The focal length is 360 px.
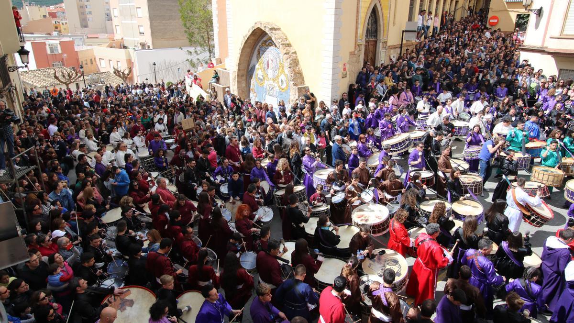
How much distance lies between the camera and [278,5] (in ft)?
58.4

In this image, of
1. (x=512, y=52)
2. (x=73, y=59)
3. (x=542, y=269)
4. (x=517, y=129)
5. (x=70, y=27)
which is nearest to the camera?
(x=542, y=269)

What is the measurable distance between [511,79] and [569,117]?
4.81 metres

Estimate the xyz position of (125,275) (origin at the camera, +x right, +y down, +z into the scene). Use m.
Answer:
(-2.64, 1.86, 5.84)

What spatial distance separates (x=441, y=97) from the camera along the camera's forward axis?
14.5m

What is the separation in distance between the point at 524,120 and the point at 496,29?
23.6 metres

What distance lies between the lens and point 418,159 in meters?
8.88

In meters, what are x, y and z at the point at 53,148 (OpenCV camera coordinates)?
(-6.88, -0.39, 10.51)

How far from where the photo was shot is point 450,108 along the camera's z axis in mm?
12711

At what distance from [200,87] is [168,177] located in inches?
612

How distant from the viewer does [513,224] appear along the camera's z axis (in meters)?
6.97

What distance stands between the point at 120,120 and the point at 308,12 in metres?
9.37

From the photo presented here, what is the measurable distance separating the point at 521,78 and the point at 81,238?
18.3 meters

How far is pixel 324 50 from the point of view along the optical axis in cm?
1591

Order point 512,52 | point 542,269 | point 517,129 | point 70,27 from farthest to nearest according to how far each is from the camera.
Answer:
point 70,27 → point 512,52 → point 517,129 → point 542,269

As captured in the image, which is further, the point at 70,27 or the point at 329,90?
the point at 70,27

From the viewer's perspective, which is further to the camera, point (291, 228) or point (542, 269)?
point (291, 228)

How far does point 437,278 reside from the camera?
264 inches

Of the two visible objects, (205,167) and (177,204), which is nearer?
(177,204)

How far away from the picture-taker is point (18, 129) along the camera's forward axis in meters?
13.8

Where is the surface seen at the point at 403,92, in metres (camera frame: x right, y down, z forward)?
(4.81, -2.86, 14.74)

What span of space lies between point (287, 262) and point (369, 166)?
4.39 metres

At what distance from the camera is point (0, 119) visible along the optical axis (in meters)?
6.83
